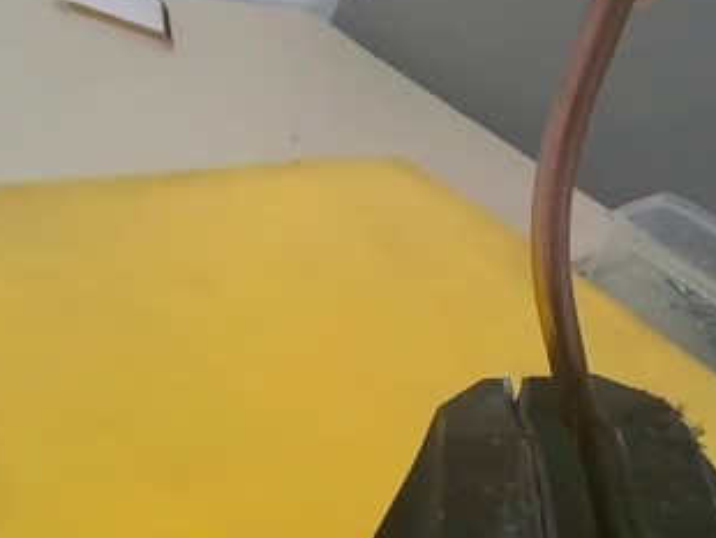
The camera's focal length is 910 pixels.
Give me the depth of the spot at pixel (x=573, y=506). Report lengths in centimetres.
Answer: around 6.7 cm
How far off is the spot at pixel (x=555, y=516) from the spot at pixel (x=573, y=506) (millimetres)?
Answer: around 2 mm
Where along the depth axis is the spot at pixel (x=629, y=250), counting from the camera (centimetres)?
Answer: around 48.6 cm
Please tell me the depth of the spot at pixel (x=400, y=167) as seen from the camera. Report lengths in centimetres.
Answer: around 54.0 cm
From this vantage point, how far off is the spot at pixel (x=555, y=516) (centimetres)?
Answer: around 6.6 cm
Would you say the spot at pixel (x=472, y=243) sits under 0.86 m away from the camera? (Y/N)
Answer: Y
